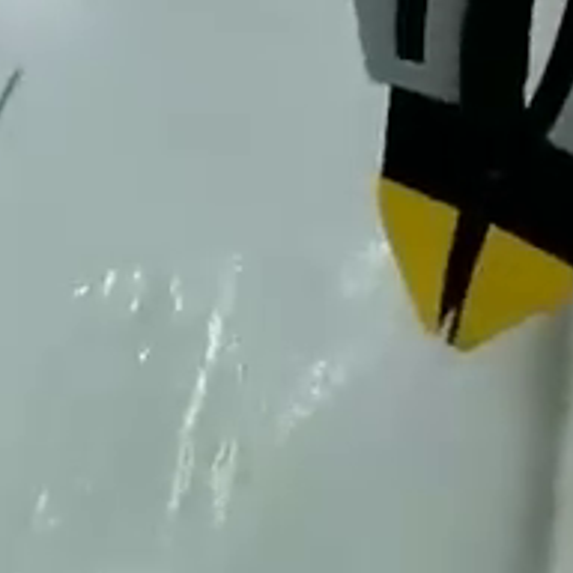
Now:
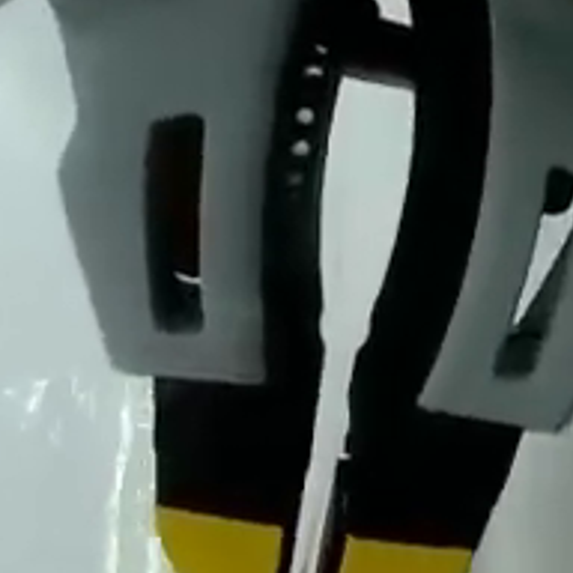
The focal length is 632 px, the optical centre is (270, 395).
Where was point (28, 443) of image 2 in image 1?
[118, 346]
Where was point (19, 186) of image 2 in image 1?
[104, 86]
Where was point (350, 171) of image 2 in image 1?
hidden
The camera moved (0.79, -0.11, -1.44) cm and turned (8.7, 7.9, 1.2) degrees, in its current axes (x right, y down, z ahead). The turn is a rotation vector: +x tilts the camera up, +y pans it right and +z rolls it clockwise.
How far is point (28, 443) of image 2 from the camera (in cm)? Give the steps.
Same point in image 1: (118, 346)
Lens distortion: too large to triangulate
Depth ≈ 29.4 cm
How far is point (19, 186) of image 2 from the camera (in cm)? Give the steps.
Same point in image 1: (104, 86)
Lens distortion: too large to triangulate
Depth ≈ 43.3 cm
